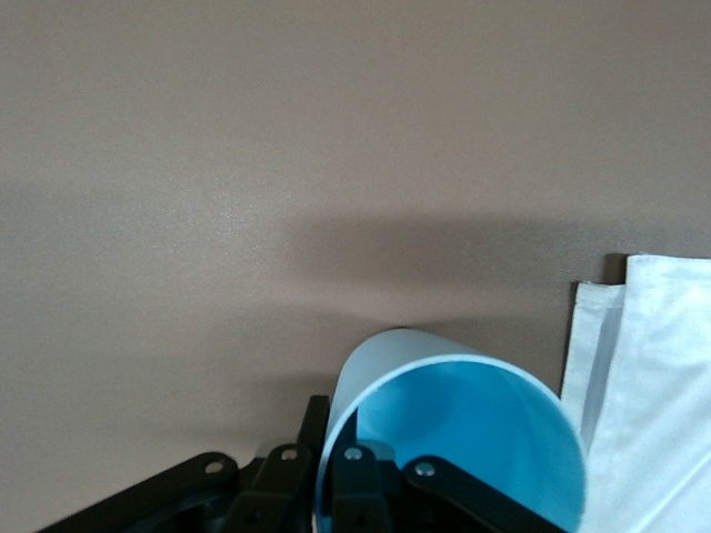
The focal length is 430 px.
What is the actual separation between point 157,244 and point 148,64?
0.261 feet

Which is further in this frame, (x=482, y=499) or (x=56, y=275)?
(x=56, y=275)

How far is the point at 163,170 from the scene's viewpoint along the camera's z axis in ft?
0.629

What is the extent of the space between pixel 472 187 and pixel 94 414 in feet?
0.668

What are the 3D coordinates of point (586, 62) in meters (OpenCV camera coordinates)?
(0.100, -0.092, 0.187)

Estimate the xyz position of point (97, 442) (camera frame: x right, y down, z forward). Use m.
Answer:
(-0.123, 0.081, 0.201)

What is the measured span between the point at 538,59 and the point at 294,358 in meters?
0.171

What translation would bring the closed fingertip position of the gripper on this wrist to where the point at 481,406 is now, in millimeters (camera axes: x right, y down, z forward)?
(62, -4, 18)

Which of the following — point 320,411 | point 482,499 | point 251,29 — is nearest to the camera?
point 482,499

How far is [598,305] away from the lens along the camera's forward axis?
0.628ft

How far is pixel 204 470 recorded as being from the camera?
10.8cm

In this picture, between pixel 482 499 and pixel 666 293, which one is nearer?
pixel 482 499

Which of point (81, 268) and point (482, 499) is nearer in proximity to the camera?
point (482, 499)

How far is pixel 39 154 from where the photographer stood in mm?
192

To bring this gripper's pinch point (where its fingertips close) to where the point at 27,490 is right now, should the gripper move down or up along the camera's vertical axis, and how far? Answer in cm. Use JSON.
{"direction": "down", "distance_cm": 4.1}

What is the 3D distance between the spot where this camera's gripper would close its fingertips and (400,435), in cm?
4.8

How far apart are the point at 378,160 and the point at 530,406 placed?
117 mm

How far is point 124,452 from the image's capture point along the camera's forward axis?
0.201m

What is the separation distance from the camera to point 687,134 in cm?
18.9

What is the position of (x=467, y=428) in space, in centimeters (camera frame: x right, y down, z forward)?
(4.7, 6.8, 18.7)

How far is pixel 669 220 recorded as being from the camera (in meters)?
0.192

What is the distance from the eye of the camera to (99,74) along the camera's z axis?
189mm

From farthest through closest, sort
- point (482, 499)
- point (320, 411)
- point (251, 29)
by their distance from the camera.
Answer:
1. point (251, 29)
2. point (320, 411)
3. point (482, 499)

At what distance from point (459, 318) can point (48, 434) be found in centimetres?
20.0

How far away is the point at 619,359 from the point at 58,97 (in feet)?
0.904

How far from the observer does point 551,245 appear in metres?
0.193

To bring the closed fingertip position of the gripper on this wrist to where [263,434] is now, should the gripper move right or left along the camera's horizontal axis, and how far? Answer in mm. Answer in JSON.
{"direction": "left", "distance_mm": 34}
